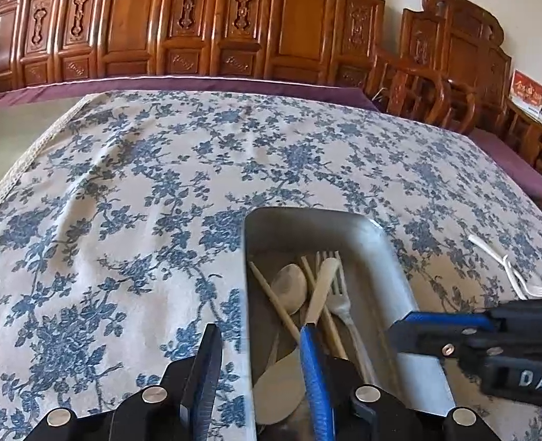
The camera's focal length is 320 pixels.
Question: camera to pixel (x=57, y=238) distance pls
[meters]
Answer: Approx. 0.272 m.

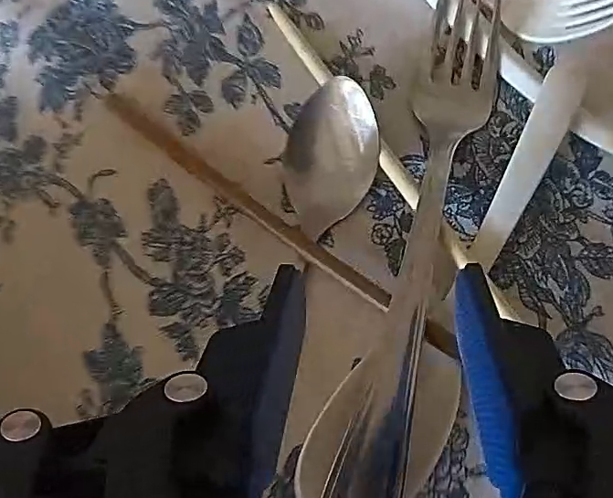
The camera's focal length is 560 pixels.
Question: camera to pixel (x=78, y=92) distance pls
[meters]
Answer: Approx. 0.197 m.

